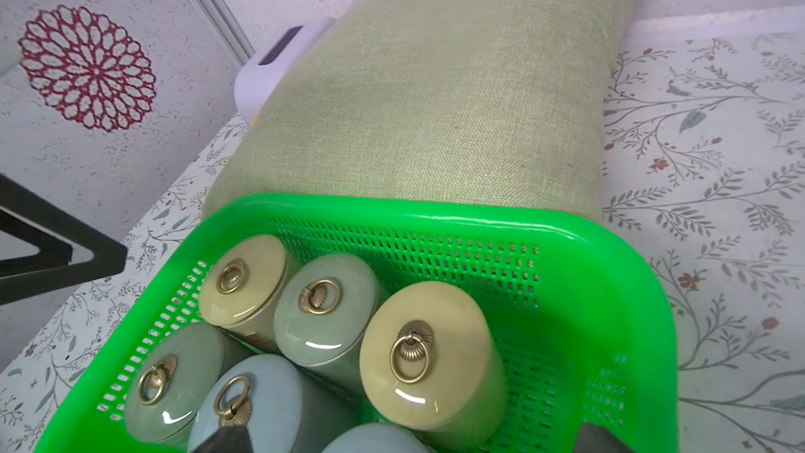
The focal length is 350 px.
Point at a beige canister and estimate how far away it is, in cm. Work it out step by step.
Position in the image: (432, 364)
Edges: (367, 395), (495, 344)
Size in pixels = sqrt((495 - 367)**2 + (395 - 344)**2) = 138 px
Actual size ~ 7.5 cm
Distance from the camera = focal length * actual size / size in pixels = 350 * 7.5 / 138 = 19.0 cm
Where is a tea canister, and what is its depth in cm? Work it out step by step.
Position in the image: (246, 277)
Edges: (235, 334), (262, 235)
Size in pixels = sqrt((262 - 235)**2 + (334 - 235)**2) = 103 px
Actual size ~ 7.9 cm
Distance from the camera = focal length * actual size / size in pixels = 350 * 7.9 / 103 = 26.8 cm
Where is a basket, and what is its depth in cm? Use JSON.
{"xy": [567, 292], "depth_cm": 22.8}
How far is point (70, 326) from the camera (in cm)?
48.7
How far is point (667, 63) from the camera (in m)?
0.388
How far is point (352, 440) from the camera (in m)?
0.182
